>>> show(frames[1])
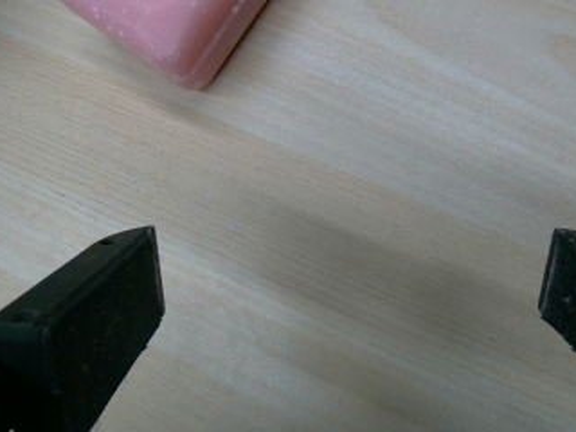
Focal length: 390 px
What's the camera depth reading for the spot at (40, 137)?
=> 15.6 cm.
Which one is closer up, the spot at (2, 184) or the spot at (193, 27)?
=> The spot at (193, 27).
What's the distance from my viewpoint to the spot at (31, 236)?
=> 15.5 cm.
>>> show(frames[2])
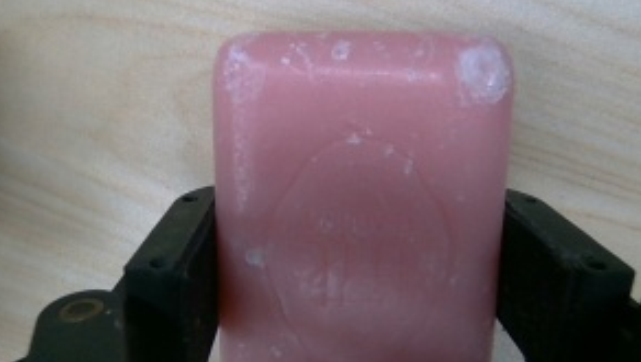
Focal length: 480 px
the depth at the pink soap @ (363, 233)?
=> 7.8 cm.
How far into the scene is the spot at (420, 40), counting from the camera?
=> 7.6 cm.
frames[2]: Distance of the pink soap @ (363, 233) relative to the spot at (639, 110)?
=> 7.6 cm.
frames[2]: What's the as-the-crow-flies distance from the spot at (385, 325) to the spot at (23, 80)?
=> 10.1 cm.
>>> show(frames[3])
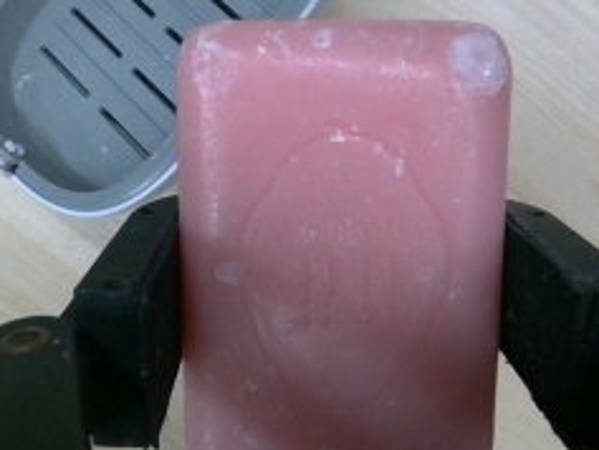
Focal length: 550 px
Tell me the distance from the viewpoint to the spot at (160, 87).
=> 16.8 cm.
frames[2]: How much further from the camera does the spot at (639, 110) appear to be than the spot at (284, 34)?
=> 3.1 cm.
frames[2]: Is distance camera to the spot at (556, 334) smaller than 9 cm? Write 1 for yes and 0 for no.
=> 1
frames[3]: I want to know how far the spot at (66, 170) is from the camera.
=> 17.5 cm.
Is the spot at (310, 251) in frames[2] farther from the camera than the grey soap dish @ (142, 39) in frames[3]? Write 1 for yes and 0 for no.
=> 0
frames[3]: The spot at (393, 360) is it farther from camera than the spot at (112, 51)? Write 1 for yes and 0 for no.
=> 0
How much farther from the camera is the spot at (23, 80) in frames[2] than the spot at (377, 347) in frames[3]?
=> 2.9 cm.
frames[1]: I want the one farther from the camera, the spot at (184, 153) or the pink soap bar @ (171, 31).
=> The spot at (184, 153).
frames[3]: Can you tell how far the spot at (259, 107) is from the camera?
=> 7.9 cm.
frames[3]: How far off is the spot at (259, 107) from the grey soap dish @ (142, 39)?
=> 10.9 cm.
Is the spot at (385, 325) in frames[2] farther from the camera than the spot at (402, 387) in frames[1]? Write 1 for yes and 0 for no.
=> 0
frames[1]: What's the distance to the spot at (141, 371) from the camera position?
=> 14.4 cm.
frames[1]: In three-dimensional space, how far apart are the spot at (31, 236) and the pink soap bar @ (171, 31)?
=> 9.6 cm.
